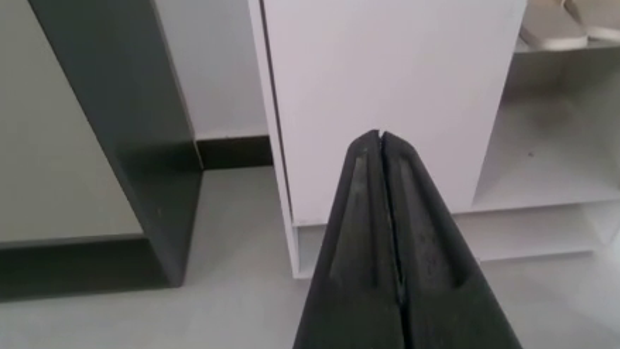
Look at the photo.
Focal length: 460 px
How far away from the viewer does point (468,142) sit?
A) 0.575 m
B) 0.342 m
A) 0.575 m
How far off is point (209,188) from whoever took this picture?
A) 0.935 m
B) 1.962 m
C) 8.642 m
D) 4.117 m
A) 0.935 m
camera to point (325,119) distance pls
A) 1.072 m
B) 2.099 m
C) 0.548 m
C) 0.548 m
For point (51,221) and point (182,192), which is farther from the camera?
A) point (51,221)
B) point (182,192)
B) point (182,192)
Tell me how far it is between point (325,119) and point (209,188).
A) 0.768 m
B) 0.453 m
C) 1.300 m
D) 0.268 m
B) 0.453 m
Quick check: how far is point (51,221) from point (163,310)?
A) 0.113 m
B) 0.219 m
B) 0.219 m
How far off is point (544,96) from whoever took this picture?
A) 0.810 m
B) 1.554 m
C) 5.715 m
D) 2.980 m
A) 0.810 m
